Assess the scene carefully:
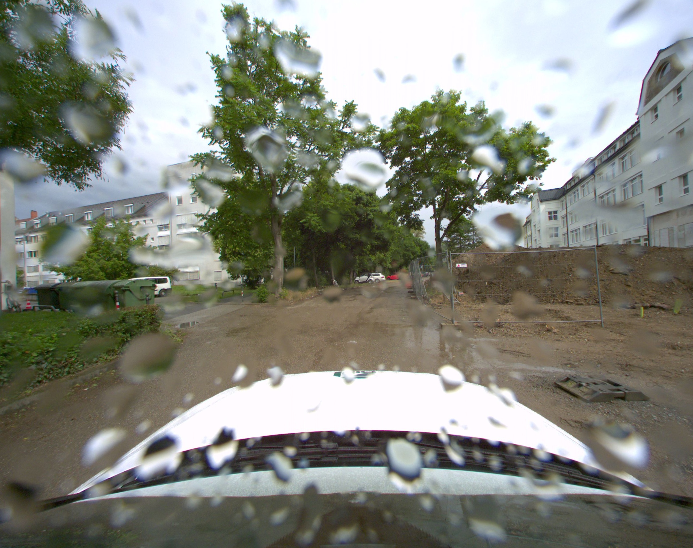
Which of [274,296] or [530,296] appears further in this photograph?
[274,296]

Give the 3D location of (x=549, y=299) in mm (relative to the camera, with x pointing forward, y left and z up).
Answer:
(10016, -7649, -1037)

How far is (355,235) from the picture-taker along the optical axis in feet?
80.3

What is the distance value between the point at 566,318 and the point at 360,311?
656 centimetres

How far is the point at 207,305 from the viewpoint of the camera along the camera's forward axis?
13.7 meters

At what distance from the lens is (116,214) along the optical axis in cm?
4835

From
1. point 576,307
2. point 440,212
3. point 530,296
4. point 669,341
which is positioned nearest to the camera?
point 669,341

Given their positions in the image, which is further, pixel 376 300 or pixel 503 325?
pixel 376 300

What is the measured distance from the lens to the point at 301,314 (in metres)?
9.89

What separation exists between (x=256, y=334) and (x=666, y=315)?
11099 mm

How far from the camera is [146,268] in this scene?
30908mm

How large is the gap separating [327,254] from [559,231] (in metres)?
61.5

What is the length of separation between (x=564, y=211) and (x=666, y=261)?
6256 cm

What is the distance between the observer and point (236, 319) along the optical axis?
9.07 m

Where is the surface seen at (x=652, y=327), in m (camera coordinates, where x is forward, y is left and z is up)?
(5.91, -6.87, -1.23)

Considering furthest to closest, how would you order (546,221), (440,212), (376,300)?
(546,221) > (440,212) > (376,300)

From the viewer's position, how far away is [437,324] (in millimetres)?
7113

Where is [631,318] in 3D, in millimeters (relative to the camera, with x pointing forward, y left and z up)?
(6763, -7304, -1186)

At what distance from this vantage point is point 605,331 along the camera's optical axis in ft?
19.2

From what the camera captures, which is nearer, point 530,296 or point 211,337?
point 211,337

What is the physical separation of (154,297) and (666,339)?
14981mm

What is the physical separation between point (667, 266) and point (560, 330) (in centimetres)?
714

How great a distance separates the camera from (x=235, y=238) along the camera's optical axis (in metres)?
15.2
